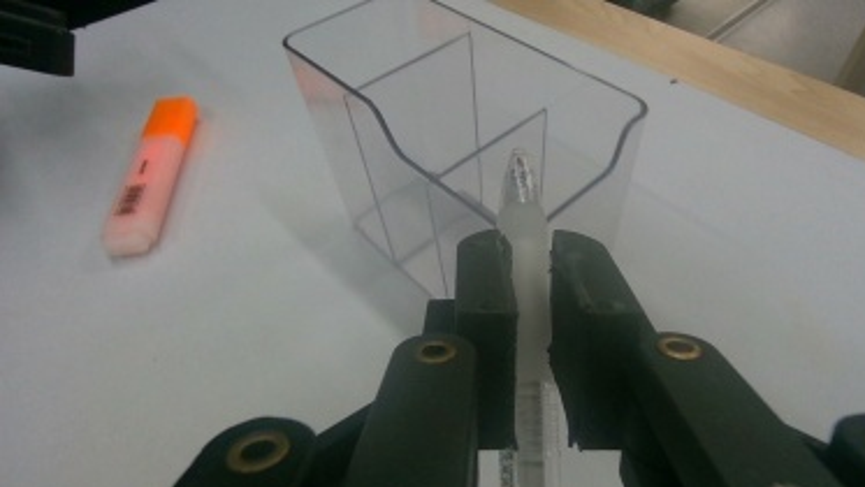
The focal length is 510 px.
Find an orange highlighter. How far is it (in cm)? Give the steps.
Position in the image: (131, 233)
Edges: (130, 168), (173, 186)
Size in pixels = sqrt((173 - 130)^2 + (186 - 168)^2) = 47 px
Actual size ≈ 2.4 cm
Depth = focal length * actual size / size in pixels = 510 * 2.4 / 47 = 26.0 cm
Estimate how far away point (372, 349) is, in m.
0.223
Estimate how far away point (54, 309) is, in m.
0.241
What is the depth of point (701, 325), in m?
0.224
